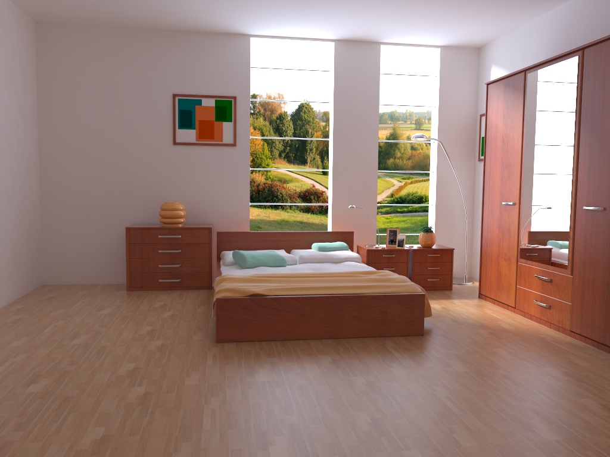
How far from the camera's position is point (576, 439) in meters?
2.17

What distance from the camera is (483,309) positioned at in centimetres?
451

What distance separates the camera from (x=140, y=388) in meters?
2.65

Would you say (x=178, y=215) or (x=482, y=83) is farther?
(x=482, y=83)

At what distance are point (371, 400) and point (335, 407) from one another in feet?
0.64

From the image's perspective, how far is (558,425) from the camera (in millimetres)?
2293

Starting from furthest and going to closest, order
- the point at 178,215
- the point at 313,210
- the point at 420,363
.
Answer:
the point at 313,210 > the point at 178,215 > the point at 420,363

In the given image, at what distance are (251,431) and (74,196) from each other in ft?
12.9

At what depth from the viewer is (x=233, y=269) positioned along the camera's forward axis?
4.47 metres

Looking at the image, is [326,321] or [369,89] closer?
[326,321]

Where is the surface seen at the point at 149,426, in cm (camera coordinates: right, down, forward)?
(-66, 84, 223)

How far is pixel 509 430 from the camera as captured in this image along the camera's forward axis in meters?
2.24

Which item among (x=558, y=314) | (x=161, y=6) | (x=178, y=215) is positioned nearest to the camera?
(x=558, y=314)

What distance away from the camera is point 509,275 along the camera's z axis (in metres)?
4.45

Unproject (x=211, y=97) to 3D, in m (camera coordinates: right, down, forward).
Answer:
(-0.96, -1.36, 5.46)

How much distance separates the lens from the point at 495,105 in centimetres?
466

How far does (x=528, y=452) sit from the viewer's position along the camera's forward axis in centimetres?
205

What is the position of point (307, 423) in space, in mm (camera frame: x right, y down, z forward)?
(9, 845, 2281)

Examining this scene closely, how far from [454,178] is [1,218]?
4.51 meters

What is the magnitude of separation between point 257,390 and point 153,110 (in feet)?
11.9

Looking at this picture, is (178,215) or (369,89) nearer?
(178,215)

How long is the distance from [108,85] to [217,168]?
1.34 m

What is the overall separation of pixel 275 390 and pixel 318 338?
3.07 ft
